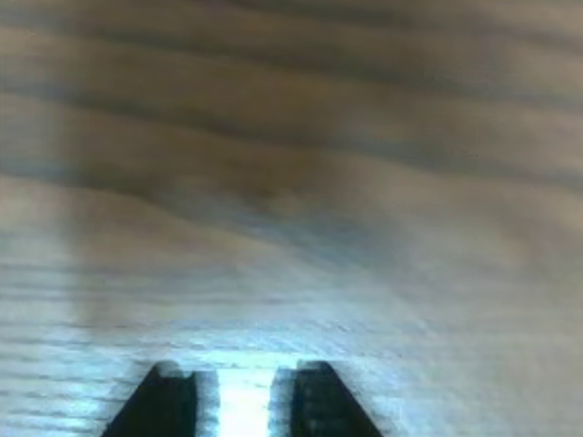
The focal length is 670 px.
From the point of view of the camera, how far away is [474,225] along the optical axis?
13.6cm

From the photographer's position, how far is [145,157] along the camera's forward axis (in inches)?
4.99

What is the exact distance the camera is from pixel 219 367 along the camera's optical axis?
136 mm

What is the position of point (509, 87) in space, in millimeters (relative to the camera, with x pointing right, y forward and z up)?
(42, 131, 26)

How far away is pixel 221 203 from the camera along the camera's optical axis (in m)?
0.130

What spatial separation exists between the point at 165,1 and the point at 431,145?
0.058 m

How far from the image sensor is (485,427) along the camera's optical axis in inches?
5.67

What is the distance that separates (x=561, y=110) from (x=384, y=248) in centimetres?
4.4

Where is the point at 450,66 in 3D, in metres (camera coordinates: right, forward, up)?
(0.030, 0.130, 0.029)

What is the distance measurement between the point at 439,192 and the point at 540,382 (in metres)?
0.045

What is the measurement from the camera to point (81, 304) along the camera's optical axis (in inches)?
5.15

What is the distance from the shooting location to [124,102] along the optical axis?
12.5 cm

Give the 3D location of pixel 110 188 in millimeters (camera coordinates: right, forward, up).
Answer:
(-35, 127, 6)

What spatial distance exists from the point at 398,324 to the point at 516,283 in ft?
0.082

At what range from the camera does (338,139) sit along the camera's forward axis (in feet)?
0.426

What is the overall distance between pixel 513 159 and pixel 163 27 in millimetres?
73

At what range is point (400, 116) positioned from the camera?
5.13 inches
